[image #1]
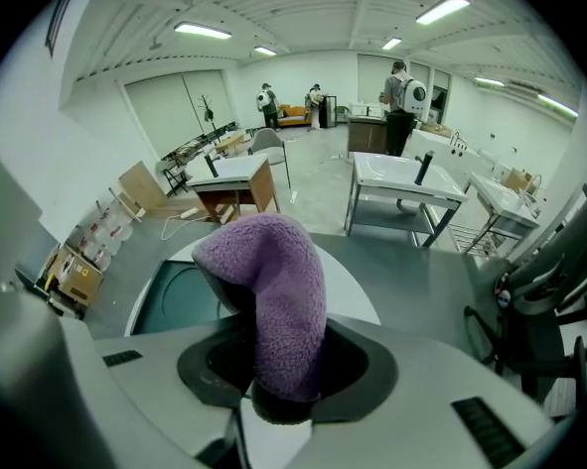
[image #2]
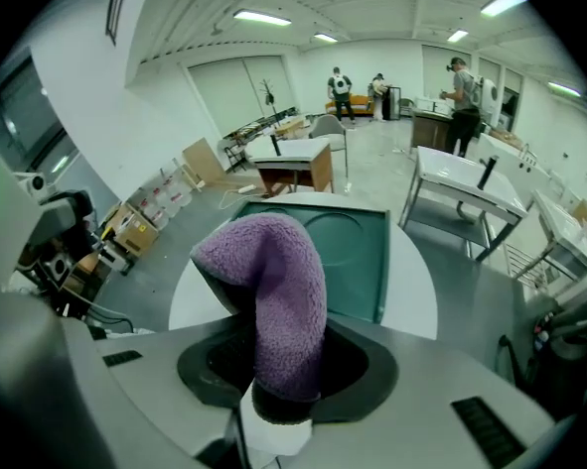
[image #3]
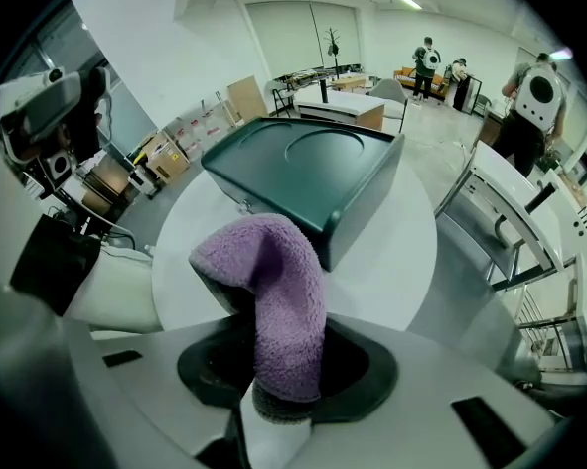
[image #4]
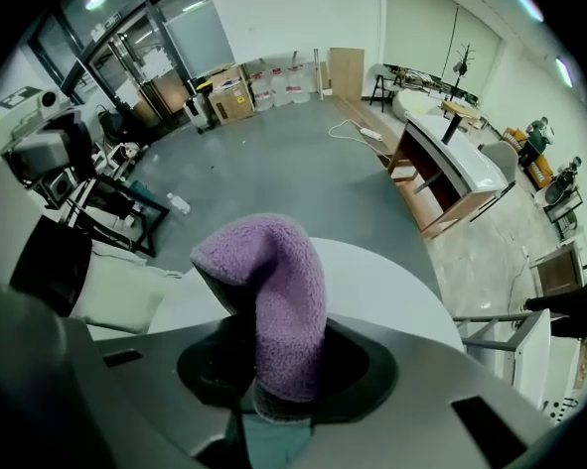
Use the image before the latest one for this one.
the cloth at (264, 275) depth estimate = 9 cm.
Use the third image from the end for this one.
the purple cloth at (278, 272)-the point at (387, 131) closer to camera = The purple cloth at (278, 272).
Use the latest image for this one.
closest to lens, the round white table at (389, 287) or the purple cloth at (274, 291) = The purple cloth.
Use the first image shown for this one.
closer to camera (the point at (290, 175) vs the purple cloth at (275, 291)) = The purple cloth at (275, 291).
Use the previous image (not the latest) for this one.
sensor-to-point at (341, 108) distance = 78 cm.
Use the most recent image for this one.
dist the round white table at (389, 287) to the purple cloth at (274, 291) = 15 cm.
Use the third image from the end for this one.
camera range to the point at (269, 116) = 376 cm.
